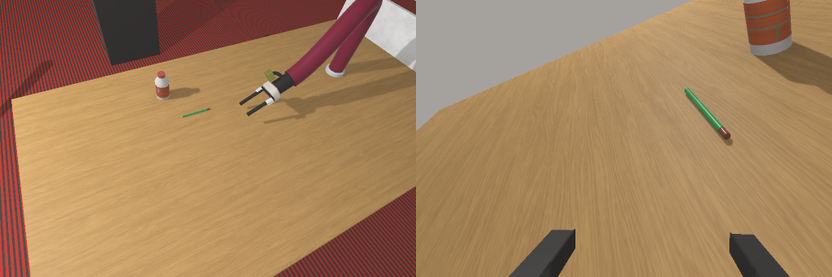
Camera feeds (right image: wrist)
The side offset from the fingertips to the bottle seen at (767, 6) works out to 0.142m to the right.
Relative to where the jaws point in the wrist view, the bottle seen at (767, 6) is 0.204m up.
Counting only the direction the gripper points, the bottle seen at (767, 6) is ahead of the jaw tips by 0.199m.
For pointing at the pen seen at (708, 115), the required shift in the wrist image is up.
